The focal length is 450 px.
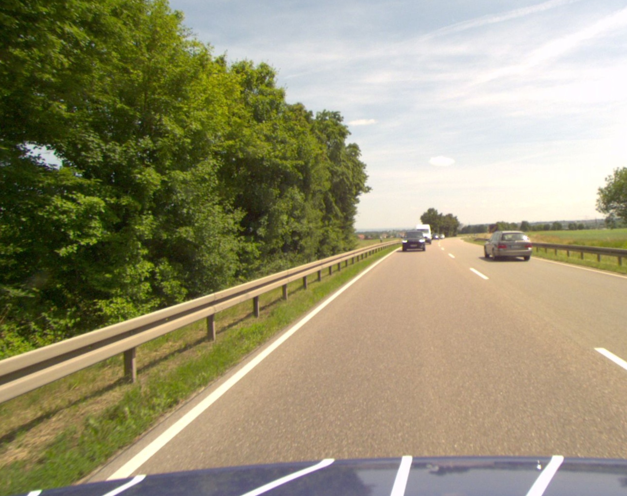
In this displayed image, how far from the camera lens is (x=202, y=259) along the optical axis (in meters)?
11.5

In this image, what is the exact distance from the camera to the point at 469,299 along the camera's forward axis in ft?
33.2

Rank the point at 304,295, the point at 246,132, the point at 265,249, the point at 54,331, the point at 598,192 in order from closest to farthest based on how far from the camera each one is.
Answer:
the point at 54,331 → the point at 304,295 → the point at 246,132 → the point at 265,249 → the point at 598,192

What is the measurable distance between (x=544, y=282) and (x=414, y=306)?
538 cm

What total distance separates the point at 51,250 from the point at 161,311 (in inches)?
113

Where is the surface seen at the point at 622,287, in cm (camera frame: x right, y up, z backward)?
(832, -108, -1060)

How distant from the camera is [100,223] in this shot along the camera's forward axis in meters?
9.19

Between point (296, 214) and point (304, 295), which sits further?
point (296, 214)

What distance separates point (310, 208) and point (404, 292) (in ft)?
31.0

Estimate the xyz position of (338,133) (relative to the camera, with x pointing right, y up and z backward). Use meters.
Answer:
(1.68, 6.73, -26.35)

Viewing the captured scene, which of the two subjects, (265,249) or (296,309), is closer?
(296,309)

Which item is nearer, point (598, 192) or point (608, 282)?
point (608, 282)

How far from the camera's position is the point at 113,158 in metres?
9.14

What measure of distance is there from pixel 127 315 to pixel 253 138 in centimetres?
555

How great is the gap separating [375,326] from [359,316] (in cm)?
112

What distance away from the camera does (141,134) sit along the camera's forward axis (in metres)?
11.4

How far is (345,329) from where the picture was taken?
781 cm

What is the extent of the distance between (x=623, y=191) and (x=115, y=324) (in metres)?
33.6

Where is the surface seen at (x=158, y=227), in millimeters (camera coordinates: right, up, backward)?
(-3080, 436, -10184)

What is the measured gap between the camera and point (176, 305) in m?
10.7

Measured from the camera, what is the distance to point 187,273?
11.6m

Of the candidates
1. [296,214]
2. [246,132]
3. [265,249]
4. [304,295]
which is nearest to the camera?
[304,295]

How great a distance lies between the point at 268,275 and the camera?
1664 cm
